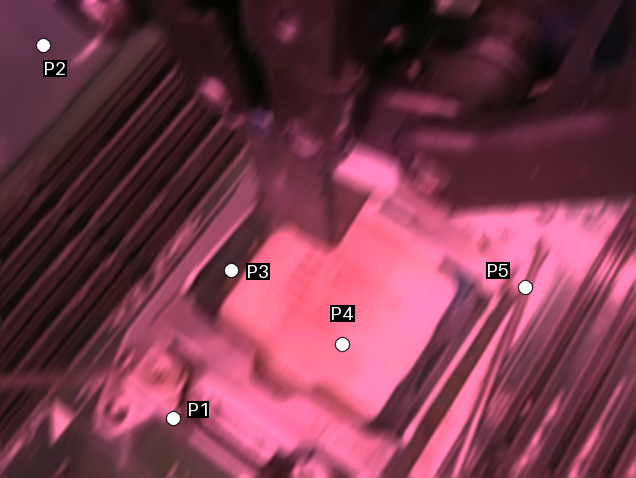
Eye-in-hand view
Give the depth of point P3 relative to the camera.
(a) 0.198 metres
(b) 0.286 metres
a
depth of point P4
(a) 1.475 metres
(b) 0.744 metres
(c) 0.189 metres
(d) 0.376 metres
c
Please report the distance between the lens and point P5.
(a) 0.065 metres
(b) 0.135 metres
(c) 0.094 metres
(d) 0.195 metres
d
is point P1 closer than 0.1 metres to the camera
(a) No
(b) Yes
a
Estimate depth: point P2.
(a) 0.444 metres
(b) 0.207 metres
b
